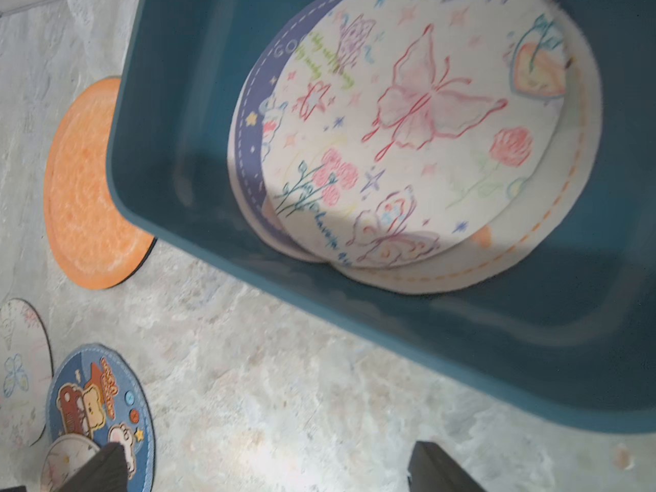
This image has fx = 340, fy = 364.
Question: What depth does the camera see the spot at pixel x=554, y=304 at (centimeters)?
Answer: Maybe 21.0 cm.

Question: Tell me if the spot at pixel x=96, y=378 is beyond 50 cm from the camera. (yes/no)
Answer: No.

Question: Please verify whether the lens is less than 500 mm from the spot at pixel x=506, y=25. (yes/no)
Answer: Yes.

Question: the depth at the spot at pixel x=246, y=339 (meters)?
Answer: About 0.281 m from the camera.

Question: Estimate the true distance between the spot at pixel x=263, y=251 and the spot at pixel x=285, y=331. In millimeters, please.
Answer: Best guess: 62 mm.

